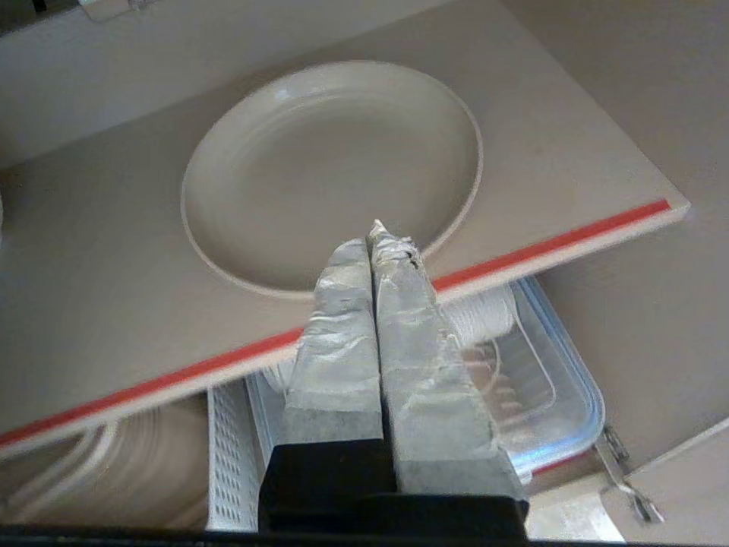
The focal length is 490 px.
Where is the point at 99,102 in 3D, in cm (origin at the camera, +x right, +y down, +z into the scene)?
(-22.7, -14.7, 40.1)

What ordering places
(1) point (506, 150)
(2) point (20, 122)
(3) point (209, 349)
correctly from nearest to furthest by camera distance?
(3) point (209, 349)
(1) point (506, 150)
(2) point (20, 122)

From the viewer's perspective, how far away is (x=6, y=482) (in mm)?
361

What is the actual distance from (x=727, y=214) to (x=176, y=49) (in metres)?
0.394

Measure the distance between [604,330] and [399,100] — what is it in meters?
0.262

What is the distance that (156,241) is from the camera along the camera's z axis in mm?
343

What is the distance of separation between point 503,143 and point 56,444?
1.324ft

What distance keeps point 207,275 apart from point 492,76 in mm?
257

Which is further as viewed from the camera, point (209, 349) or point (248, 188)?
point (248, 188)

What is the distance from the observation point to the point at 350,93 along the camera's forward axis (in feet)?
1.237

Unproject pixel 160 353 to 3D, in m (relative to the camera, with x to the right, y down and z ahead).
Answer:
(-0.128, 0.050, 0.295)

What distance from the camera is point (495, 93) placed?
1.201 feet

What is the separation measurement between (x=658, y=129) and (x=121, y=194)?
1.222 feet

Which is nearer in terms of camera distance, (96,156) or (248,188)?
(248,188)

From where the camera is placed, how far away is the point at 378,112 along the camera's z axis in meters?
0.369

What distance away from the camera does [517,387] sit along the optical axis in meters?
0.469

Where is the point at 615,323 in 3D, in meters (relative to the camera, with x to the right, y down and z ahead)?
(0.205, 0.041, 0.414)

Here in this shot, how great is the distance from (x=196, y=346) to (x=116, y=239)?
122 millimetres

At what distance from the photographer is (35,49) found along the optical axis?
0.353 metres

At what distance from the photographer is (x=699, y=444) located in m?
0.365

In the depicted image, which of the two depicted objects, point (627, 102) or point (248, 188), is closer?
point (627, 102)

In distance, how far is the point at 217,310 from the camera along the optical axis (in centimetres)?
30.5

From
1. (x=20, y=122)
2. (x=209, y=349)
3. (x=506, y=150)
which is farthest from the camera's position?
(x=20, y=122)
